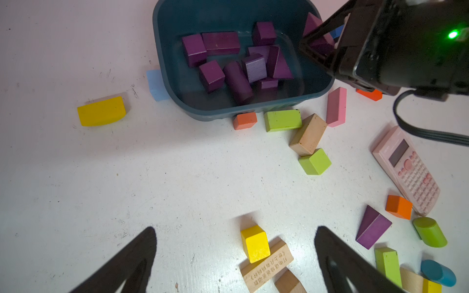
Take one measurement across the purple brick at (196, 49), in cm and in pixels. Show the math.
Real size ≈ 3.0 cm
Edges: (184, 53), (205, 47)
Apparent size = √((205 − 184)² + (53 − 47)²) = 22 px
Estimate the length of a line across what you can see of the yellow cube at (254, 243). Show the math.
Real size ≈ 3.3 cm
Edges: (243, 248), (267, 239)
Apparent size = √((267 − 243)² + (248 − 239)²) = 26 px
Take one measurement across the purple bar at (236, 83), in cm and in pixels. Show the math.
Real size ≈ 2.8 cm
Edges: (229, 87), (246, 78)
Apparent size = √((246 − 229)² + (87 − 78)²) = 19 px
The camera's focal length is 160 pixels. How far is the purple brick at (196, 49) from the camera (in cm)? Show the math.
Distance from the camera = focal length × real size / apparent size = 160 × 3.0 / 22 = 21.8 cm
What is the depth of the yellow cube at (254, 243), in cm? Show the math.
Distance from the camera = focal length × real size / apparent size = 160 × 3.3 / 26 = 20.3 cm
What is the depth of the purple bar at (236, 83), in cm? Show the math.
Distance from the camera = focal length × real size / apparent size = 160 × 2.8 / 19 = 23.6 cm
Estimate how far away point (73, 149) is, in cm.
21.2
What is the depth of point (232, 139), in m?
0.259
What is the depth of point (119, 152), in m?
0.223
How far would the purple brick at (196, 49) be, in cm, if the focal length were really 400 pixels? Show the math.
Distance from the camera = focal length × real size / apparent size = 400 × 3.0 / 22 = 54.5 cm
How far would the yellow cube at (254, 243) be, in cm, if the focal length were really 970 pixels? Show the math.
Distance from the camera = focal length × real size / apparent size = 970 × 3.3 / 26 = 123.1 cm
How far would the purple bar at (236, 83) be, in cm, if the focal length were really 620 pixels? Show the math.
Distance from the camera = focal length × real size / apparent size = 620 × 2.8 / 19 = 91.4 cm
